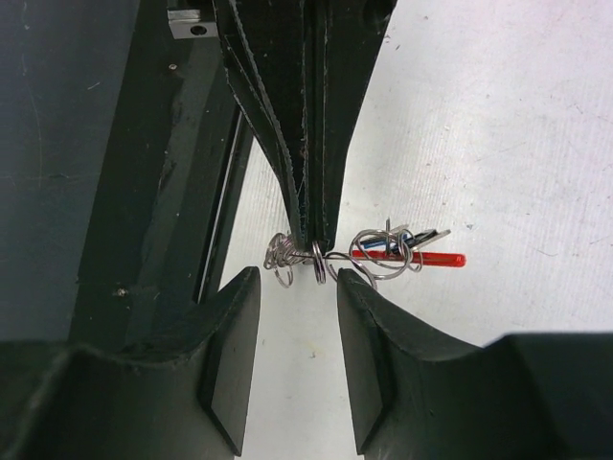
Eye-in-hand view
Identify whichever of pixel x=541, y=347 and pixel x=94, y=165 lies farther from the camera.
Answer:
pixel x=94, y=165
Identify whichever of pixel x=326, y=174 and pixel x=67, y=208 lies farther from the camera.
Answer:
pixel x=67, y=208
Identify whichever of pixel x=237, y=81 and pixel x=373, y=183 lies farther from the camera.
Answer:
pixel x=373, y=183
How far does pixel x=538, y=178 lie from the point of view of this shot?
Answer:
about 13.4in
